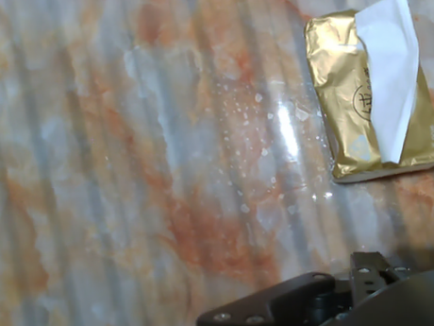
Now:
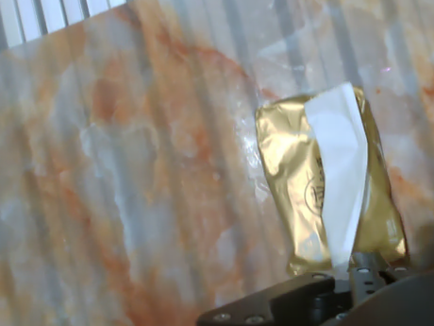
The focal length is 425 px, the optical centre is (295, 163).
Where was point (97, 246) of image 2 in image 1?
[140, 163]
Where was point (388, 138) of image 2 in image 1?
[425, 62]
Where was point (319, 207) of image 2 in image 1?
[367, 112]
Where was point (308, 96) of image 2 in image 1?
[356, 10]
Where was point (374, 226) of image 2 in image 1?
[419, 130]
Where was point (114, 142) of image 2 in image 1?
[158, 64]
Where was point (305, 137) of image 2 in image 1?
[353, 49]
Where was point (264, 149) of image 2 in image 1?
[313, 61]
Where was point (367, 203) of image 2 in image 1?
[412, 109]
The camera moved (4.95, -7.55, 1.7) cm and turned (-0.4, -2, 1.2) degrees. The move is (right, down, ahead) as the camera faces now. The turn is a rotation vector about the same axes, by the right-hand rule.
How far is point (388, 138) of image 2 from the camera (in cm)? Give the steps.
Same point in image 1: (425, 62)
Lens distortion: small
Corrected for the turn = (425, 62) rotated by (0.4, 2, -1.2) degrees = (439, 55)
Disparity in y = 55 - 138 = -83 px
Pixels from centre = 55 - 163 = -108 px
Depth = (focal length * move down - pixels from centre * move ahead) / disparity = (425 * (-7.55) - (-108) * 1.7) / (-83) = (-3208.75 - (-183.6)) / (-83) = -3025.15 / (-83) = 36.4 cm
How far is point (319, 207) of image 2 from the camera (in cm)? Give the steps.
Same point in image 1: (367, 112)
Lens distortion: small
Corrected for the turn = (367, 112) rotated by (0.4, 2, -1.2) degrees = (381, 107)
Disparity in y = 107 - 207 = -100 px
Pixels from centre = 107 - 163 = -56 px
Depth = (focal length * move down - pixels from centre * move ahead) / disparity = (425 * (-7.55) - (-56) * 1.7) / (-100) = (-3208.75 - (-95.2)) / (-100) = -3113.55 / (-100) = 31.1 cm
